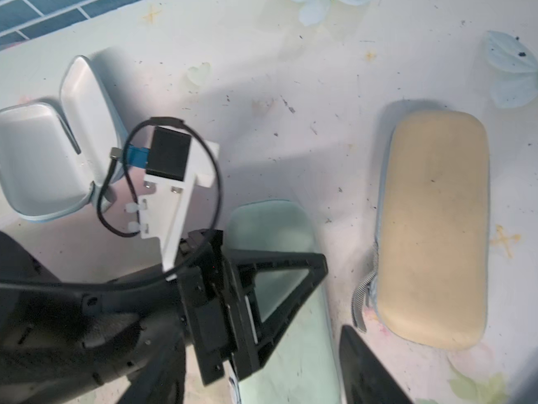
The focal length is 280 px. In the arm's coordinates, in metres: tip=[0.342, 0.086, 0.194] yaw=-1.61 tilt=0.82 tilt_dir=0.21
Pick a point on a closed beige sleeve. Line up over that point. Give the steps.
Closed beige sleeve: at (434, 222)
Spot straight below the gripper: (291, 312)
Error right in the image ~ 0.105 m
Error up in the image ~ 0.057 m
Image right, in the arm's axes = (cos(yaw), sin(yaw)) = (cos(-1.61), sin(-1.61)) = (-0.039, -0.999)
Image up, in the arm's axes = (-sin(yaw), cos(yaw)) = (0.999, -0.039)
Move = error right * image right + error up * image up = 0.105 * (-0.039, -0.999) + 0.057 * (0.999, -0.039) = (0.053, -0.107) m
Goal = tip + move = (0.342, 0.086) + (0.053, -0.107) = (0.395, -0.021) m
Distance to move = sqrt(0.053**2 + (-0.107)**2) = 0.119 m
Lined up to begin with (within 0.02 m)? 0.119 >= 0.02, so no
